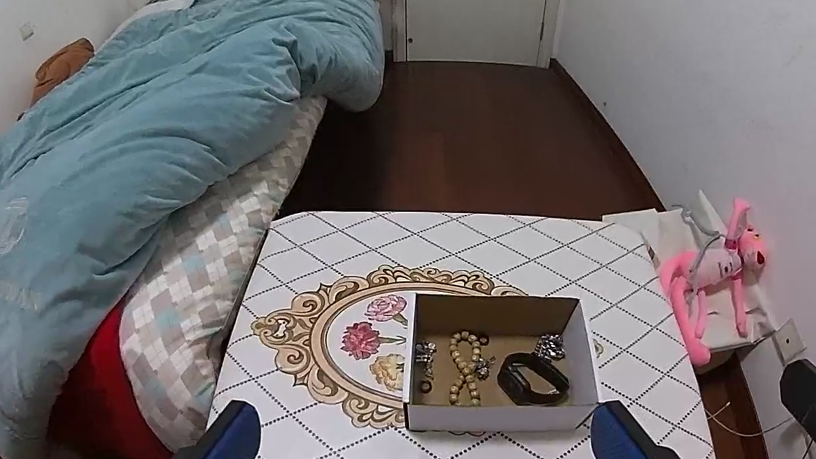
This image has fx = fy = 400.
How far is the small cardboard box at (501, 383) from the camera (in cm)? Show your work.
Actual span: about 13.6 cm
Edge pixels: (501, 431), (503, 297)
Span in pixels = sqrt((503 - 501)^2 + (431 - 297)^2) = 134 px
Distance = focal length * actual span / span in pixels = 400 * 13.6 / 134 = 40.6 cm
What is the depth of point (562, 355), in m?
0.427
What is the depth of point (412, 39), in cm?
200.7
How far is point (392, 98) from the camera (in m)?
1.782
